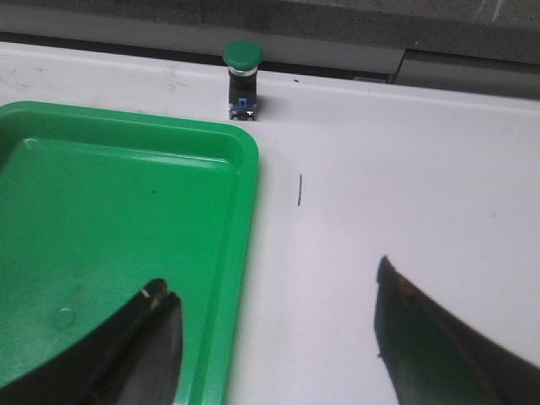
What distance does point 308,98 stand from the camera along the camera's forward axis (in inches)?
18.79

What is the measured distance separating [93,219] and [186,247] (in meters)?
0.088

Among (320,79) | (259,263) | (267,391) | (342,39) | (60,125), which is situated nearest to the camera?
(267,391)

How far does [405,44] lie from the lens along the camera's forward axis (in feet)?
1.461

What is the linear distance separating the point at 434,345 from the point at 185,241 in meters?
0.304

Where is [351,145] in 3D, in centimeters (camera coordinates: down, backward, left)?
(-5.0, -44.1, -8.9)

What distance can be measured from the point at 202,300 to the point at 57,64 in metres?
0.334

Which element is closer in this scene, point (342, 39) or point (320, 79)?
point (342, 39)

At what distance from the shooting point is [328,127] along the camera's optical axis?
0.454m

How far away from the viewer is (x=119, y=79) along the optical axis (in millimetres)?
474

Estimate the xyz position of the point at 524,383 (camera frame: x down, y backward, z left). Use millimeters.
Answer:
(29, -64, -39)

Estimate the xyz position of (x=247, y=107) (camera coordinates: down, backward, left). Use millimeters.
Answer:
(-89, -436, 21)

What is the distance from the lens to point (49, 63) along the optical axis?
0.481 metres

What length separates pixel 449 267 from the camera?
0.368 metres

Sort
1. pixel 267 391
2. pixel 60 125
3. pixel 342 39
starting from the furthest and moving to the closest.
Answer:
pixel 342 39
pixel 60 125
pixel 267 391

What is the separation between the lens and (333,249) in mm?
370

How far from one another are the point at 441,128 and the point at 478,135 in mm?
40

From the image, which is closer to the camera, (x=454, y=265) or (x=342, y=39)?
(x=454, y=265)

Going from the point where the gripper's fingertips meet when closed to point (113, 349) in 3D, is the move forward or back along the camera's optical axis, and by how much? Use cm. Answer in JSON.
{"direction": "back", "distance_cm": 3.9}

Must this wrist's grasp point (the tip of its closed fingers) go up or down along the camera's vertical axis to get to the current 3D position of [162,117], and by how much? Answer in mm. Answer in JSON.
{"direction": "up", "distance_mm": 105}

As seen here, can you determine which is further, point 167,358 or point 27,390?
point 167,358

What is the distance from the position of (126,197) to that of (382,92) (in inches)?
12.17

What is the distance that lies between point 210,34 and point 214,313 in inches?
12.41

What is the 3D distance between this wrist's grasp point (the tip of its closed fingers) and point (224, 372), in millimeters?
189

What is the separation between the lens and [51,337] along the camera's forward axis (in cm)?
31.3

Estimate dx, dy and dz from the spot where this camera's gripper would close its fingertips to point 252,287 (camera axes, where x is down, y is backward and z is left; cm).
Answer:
(4.6, -22.8, 1.5)

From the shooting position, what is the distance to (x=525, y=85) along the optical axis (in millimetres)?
488
